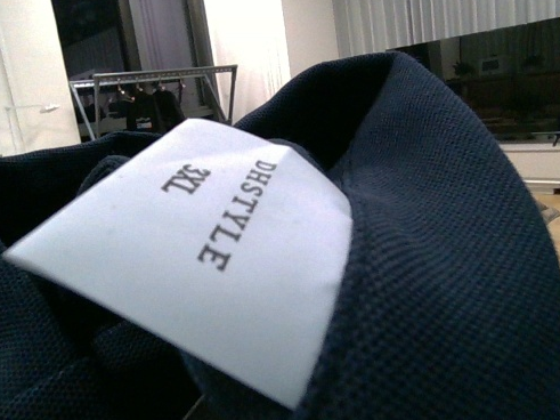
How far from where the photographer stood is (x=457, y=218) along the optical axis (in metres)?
0.069

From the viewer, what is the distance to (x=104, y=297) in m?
0.063

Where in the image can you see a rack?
(156, 79)

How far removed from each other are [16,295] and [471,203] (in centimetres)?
7.3

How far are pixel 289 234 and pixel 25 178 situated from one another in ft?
0.197

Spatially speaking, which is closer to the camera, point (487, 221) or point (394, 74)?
point (487, 221)

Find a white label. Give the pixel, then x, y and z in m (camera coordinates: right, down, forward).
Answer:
(213, 244), at (-0.010, 0.005, 0.067)

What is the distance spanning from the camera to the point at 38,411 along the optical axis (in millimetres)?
66

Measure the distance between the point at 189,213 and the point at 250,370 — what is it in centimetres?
2.4

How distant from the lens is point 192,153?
76 mm

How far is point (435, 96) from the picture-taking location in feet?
0.264

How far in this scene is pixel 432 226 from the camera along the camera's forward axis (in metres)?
0.070

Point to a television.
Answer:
(497,73)

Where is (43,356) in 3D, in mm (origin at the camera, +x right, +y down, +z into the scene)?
(-36, 22, 69)

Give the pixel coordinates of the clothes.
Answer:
[452, 291]

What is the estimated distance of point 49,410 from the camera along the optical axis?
0.218 ft

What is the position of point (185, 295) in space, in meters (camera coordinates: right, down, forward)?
(-0.013, 0.012, 0.063)

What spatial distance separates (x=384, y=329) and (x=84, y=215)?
0.046 m

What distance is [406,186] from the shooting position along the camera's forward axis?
74mm

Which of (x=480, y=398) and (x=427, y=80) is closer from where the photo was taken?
(x=480, y=398)
